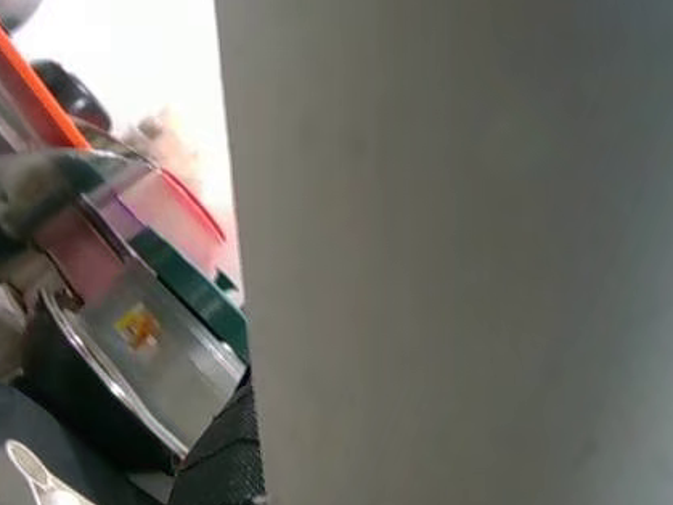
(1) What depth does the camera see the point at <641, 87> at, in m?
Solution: Approx. 0.043 m
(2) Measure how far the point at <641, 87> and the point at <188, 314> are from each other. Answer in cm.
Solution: Approx. 96.1 cm
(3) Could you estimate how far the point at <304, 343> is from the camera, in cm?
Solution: Approx. 5.5 cm
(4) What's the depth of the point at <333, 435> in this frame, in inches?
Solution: Approx. 2.2 in
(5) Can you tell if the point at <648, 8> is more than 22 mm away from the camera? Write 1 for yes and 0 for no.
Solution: 1
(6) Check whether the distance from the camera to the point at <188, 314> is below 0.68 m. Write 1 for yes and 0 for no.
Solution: 0
